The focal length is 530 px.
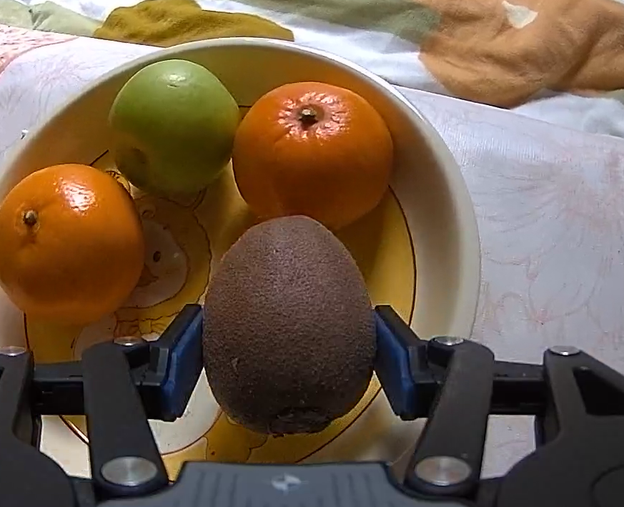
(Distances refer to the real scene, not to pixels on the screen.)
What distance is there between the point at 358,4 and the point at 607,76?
10.34 inches

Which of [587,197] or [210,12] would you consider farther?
[210,12]

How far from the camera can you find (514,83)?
1.489 ft

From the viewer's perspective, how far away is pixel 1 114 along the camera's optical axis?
26.8 centimetres

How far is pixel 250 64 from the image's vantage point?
220 mm

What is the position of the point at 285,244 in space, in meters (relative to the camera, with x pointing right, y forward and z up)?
(-0.006, 0.128, 0.002)

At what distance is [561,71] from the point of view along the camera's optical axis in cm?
45.5

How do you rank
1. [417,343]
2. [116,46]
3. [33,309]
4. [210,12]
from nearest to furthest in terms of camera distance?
[417,343] < [33,309] < [116,46] < [210,12]

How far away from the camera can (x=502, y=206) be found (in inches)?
8.38

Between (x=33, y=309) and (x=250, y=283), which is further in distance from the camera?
(x=33, y=309)

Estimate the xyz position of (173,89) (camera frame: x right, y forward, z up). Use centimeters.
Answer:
(-5.1, 18.7, 6.0)

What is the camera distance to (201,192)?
222mm

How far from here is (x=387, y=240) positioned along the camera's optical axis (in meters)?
0.20

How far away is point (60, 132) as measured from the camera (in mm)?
217

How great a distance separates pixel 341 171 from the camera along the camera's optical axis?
6.88 inches

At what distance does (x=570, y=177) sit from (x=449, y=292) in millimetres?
93

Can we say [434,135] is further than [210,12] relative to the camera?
No

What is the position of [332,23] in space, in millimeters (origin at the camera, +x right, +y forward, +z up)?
(23, 503, 231)

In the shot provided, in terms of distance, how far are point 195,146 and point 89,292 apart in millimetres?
66

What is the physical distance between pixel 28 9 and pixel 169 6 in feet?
0.83

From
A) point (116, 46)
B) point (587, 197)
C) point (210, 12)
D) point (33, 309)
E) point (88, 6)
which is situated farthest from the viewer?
point (88, 6)

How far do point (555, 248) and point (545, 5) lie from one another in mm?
399

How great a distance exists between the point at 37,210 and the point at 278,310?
0.10 meters
